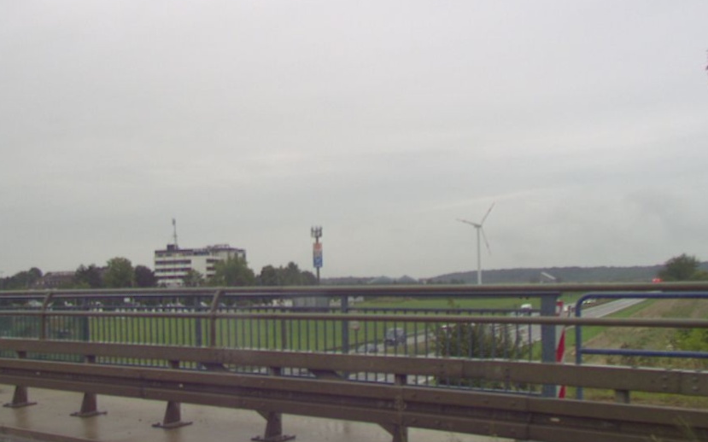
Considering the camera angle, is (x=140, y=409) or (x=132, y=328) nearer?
(x=140, y=409)

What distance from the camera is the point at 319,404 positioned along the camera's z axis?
7.07 meters

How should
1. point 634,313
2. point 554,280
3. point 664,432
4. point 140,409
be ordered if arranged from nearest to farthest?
point 664,432
point 634,313
point 554,280
point 140,409

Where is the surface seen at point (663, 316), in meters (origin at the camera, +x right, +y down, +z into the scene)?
(2.01, 0.63, 5.99)

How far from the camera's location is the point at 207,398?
7.78 m

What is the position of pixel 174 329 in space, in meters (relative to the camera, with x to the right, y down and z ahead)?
(-2.61, 1.53, 12.02)

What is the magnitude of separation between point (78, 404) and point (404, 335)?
12.9 ft

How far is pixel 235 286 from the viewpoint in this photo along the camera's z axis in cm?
824

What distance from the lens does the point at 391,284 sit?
7300 mm

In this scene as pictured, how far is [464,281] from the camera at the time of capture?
6946 mm

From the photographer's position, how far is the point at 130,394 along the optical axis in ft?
27.3

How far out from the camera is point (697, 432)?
5.56 metres

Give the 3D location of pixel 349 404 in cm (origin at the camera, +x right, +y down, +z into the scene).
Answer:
(-5, 145, 690)

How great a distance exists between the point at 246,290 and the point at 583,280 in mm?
3177

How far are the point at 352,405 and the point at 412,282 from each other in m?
1.13

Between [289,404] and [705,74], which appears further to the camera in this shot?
[705,74]

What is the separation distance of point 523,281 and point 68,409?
5518 millimetres

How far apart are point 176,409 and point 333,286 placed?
9.48 ft

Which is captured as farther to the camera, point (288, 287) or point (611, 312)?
point (288, 287)

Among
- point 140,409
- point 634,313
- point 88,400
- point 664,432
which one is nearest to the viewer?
point 664,432

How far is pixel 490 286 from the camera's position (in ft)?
22.5

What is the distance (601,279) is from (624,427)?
3.51 ft

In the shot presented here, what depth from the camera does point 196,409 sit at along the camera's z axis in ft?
30.0
